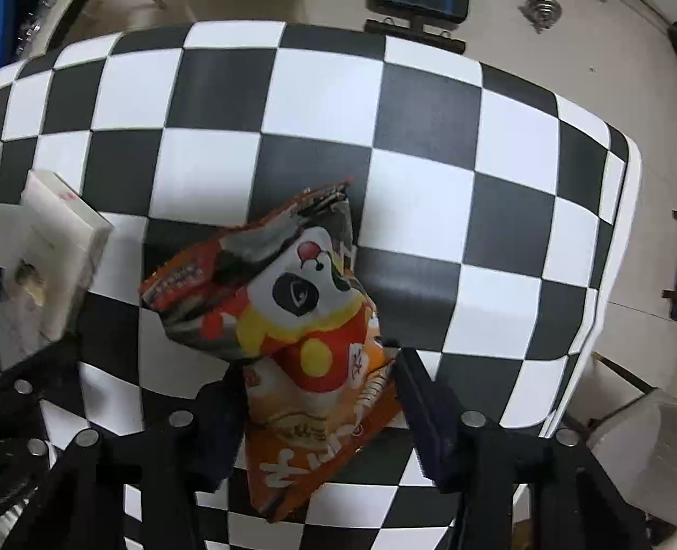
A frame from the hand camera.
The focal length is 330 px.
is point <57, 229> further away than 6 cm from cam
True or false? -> True.
